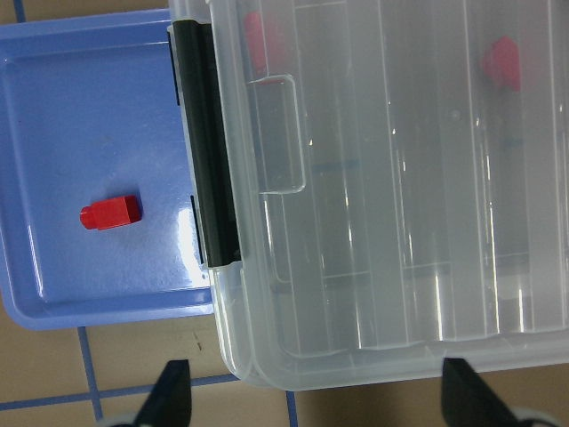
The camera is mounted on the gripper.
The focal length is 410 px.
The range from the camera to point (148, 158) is 46.6 centimetres.
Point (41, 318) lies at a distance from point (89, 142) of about 20.5 centimetres.
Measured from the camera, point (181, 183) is 46.9 centimetres away.
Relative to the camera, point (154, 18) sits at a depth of 42.8 centimetres.
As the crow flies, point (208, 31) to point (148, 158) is 21.2 centimetres.
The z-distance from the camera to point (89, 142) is 46.3 centimetres.
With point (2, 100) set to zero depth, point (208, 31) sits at -16.2 centimetres.
